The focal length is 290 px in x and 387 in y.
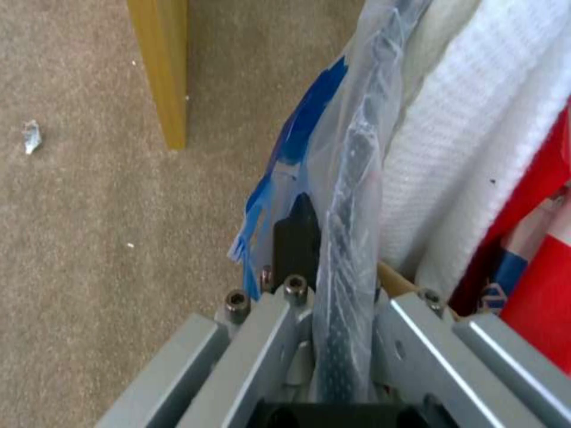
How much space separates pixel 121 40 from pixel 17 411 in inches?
15.07

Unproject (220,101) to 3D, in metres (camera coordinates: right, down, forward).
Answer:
(-0.097, -0.132, 0.441)

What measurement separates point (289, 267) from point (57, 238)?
0.362 meters

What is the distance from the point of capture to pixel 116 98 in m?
0.412

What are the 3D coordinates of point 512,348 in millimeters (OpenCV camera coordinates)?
(59, 26, 75)

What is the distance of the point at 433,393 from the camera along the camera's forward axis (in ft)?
0.240

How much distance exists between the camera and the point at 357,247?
0.091 metres

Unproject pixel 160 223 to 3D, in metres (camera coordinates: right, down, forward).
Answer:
(-0.161, 0.006, 0.375)

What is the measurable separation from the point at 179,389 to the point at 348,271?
53 mm

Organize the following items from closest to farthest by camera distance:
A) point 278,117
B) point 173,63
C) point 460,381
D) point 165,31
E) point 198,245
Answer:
1. point 460,381
2. point 165,31
3. point 173,63
4. point 198,245
5. point 278,117

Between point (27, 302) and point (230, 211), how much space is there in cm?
24.2

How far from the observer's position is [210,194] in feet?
1.301

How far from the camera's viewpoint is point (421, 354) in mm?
76

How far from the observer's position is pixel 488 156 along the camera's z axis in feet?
0.383

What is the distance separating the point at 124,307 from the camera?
0.341 m

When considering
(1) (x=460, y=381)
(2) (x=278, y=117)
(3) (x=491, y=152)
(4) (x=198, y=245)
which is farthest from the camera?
(2) (x=278, y=117)

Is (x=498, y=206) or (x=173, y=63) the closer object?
(x=498, y=206)

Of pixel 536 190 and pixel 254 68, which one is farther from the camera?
pixel 254 68

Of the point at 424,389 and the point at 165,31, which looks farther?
the point at 165,31

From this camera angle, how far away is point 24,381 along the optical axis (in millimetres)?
308

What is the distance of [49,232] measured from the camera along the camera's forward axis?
35.0 cm

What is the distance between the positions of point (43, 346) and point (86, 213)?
0.121 m

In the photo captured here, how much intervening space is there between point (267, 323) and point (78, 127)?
0.429 metres
